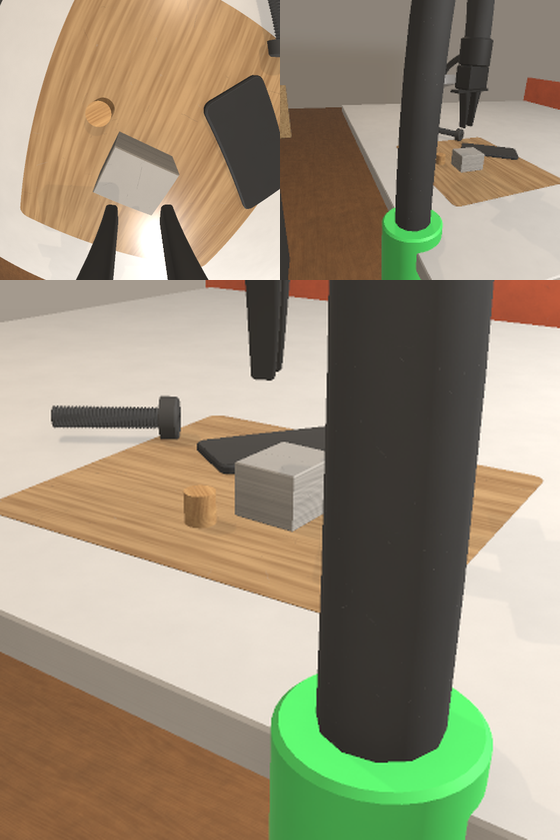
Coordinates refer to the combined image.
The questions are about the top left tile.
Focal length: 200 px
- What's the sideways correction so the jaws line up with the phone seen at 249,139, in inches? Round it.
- From here, 5 inches to the right.
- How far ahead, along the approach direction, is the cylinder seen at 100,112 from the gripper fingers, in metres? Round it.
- 0.07 metres.
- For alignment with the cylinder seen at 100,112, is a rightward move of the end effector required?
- No.
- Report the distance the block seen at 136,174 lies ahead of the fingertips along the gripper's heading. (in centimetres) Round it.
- That'd be 6 centimetres.
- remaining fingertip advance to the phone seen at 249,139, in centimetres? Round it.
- 9 centimetres.
